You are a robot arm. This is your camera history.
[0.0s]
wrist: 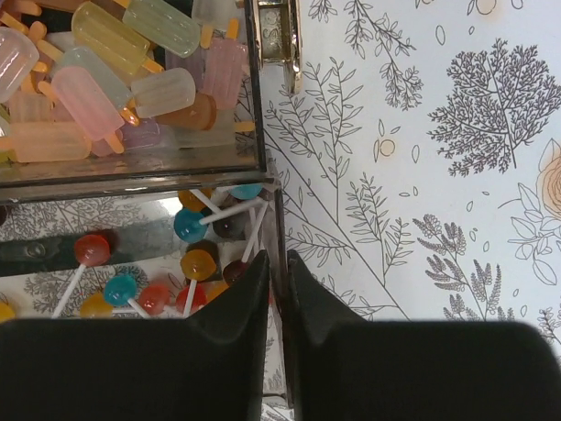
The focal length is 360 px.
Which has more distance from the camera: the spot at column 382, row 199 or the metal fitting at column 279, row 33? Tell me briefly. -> Looks like the spot at column 382, row 199.
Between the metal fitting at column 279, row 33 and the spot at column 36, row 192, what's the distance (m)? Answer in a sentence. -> My estimate is 0.102 m.
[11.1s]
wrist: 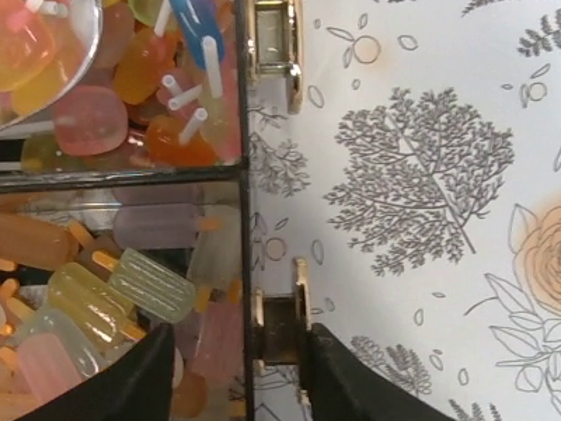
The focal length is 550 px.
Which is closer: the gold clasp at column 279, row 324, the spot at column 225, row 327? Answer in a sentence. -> That would be the gold clasp at column 279, row 324.
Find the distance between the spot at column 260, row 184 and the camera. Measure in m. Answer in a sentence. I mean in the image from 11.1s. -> It's 0.186 m away.
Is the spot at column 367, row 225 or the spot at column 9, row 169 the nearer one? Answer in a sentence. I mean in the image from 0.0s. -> The spot at column 9, row 169 is the nearer one.
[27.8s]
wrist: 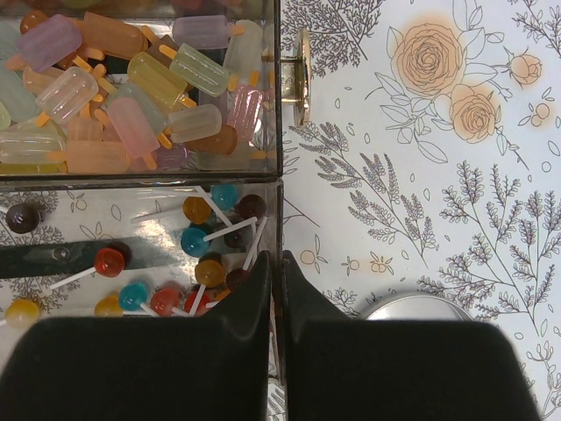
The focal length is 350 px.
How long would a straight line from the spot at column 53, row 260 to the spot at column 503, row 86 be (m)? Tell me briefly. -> ~0.263 m
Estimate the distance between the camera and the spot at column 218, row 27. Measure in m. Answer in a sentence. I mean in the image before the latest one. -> The depth is 0.147 m.
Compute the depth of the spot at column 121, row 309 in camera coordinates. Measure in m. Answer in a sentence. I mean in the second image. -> It's roughly 0.172 m from the lens.
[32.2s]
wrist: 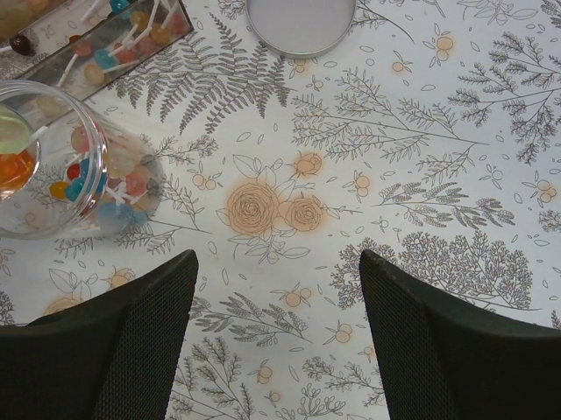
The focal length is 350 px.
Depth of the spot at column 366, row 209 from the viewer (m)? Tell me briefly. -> Looks like 0.269 m.
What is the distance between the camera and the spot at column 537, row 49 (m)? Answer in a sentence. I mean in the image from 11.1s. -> The camera is 0.191 m from the spot at column 537, row 49.
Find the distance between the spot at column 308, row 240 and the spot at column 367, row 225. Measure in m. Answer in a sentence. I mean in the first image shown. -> I'd say 0.029 m.
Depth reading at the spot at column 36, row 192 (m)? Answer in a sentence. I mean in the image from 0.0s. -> It's 0.113 m away.
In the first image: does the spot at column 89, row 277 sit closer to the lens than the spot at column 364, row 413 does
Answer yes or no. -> No.
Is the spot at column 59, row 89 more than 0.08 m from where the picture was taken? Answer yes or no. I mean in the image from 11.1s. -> Yes.
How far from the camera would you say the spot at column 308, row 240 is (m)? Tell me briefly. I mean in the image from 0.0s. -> Close to 0.175 m.
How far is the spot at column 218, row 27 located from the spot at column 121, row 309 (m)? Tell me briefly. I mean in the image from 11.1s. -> Somewhere around 0.090 m.
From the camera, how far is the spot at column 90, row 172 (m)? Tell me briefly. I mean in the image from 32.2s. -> Around 0.177 m.
